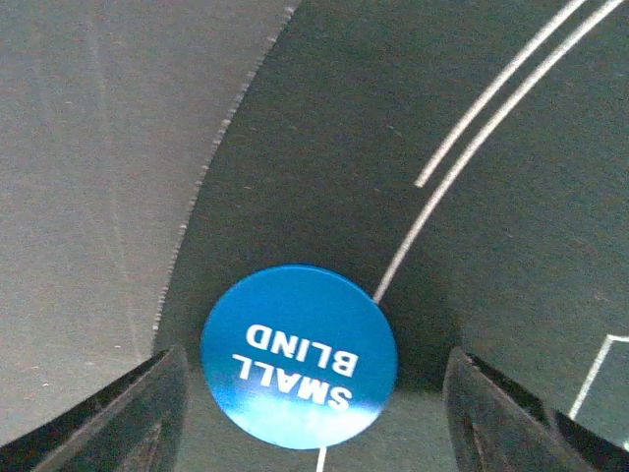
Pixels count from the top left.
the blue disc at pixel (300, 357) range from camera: 9.5 cm
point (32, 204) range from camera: 9.9 cm
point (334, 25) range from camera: 8.4 cm
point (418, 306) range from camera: 9.4 cm
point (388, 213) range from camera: 9.1 cm
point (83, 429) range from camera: 6.1 cm
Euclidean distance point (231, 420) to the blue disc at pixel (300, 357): 2.9 cm
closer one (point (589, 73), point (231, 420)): point (589, 73)
